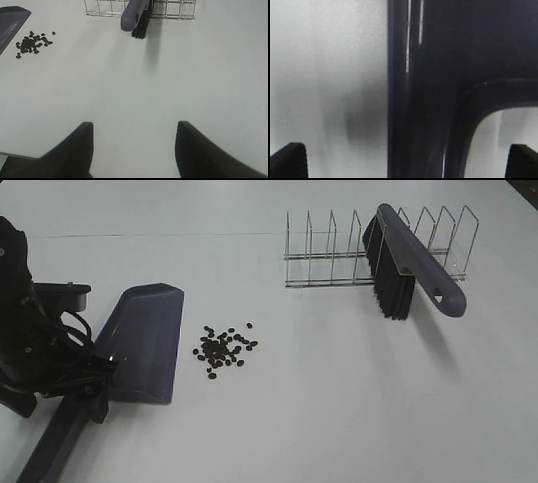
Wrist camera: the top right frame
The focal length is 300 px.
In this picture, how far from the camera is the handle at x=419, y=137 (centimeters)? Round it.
13
